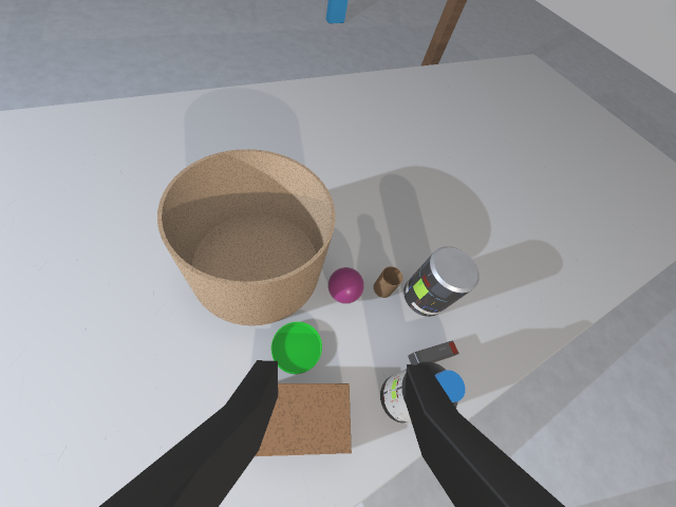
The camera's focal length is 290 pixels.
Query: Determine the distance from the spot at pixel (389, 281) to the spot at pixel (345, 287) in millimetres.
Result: 105 mm
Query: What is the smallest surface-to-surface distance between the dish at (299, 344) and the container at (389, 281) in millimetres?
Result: 122 mm
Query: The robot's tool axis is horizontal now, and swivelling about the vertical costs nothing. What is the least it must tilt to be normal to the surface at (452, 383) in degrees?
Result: 90 degrees
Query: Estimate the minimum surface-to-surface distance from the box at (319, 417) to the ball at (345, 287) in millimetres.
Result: 115 mm
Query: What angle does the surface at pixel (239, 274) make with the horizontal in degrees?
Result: 0 degrees
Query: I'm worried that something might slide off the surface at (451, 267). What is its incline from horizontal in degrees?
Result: 0 degrees
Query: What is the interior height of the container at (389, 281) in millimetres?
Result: 44 mm
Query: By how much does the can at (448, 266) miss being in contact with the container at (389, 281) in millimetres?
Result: 18 mm
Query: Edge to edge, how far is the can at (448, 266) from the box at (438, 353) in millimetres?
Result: 46 mm
